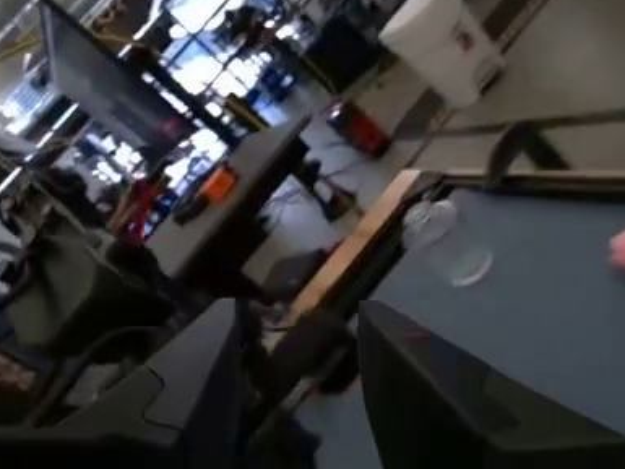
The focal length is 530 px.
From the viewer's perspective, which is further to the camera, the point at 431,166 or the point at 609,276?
the point at 431,166

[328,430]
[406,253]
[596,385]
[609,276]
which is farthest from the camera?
[406,253]

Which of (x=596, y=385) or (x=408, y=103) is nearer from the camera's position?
(x=596, y=385)

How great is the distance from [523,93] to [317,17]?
2712 mm

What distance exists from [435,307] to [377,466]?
0.190 meters

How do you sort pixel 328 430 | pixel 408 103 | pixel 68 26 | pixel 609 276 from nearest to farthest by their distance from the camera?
pixel 609 276 → pixel 328 430 → pixel 68 26 → pixel 408 103

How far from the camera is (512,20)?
3363 millimetres

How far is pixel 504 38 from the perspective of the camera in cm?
329.4

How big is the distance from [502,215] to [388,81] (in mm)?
3972

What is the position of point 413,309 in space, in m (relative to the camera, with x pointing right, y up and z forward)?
(0.117, -0.089, 0.644)

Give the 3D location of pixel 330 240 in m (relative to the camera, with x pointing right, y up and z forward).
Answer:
(0.092, -0.037, 3.051)

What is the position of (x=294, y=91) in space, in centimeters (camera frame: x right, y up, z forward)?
(-18.3, 136.5, 504.8)

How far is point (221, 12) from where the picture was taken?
4.895 metres

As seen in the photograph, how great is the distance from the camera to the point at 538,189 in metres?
0.619

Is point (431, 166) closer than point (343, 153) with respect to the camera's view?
Yes

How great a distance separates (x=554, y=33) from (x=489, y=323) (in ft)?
9.350

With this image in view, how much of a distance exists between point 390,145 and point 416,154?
1.318ft

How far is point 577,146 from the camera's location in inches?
84.35

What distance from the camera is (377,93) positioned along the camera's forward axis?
14.446 feet

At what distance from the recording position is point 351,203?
3.211 meters

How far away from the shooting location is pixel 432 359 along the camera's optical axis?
8.0 centimetres

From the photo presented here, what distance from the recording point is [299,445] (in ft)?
0.922

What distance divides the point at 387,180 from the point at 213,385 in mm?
3109
